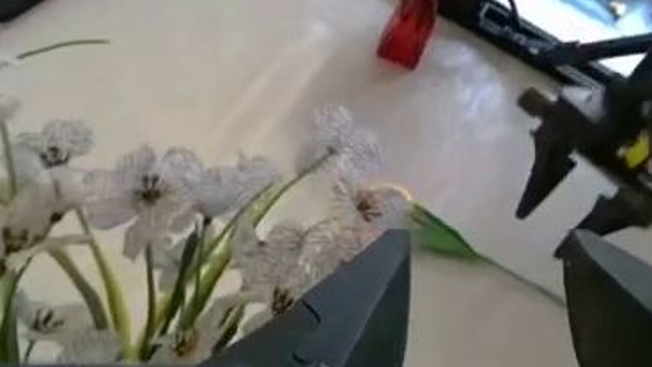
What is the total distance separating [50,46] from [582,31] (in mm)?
708

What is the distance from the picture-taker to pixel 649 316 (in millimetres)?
65

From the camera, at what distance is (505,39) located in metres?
0.767

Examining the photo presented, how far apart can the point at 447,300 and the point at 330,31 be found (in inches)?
14.00

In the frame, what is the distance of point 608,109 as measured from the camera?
382 mm

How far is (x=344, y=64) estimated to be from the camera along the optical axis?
2.207 ft

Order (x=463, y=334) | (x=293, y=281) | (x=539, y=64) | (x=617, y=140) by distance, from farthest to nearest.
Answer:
(x=539, y=64) → (x=463, y=334) → (x=617, y=140) → (x=293, y=281)

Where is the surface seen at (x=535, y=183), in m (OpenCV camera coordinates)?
(0.177, 0.000, 0.463)

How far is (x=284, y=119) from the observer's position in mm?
601

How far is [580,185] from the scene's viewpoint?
664 mm

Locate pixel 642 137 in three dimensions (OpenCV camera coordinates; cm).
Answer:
(22.3, -3.2, 37.3)

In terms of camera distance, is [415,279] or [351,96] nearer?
[415,279]

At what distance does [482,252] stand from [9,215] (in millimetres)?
465

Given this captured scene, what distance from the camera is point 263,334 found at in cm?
6.9

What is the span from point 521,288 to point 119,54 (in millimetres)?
459

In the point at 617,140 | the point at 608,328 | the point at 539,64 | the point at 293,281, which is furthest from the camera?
the point at 539,64

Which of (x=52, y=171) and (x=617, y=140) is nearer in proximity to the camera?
(x=52, y=171)

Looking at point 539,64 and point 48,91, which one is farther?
point 539,64

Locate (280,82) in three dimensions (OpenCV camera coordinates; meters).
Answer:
(-0.046, -0.109, 0.632)

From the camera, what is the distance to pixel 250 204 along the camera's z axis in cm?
20.5

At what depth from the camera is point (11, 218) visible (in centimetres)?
18.0

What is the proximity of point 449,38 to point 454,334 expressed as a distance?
417mm
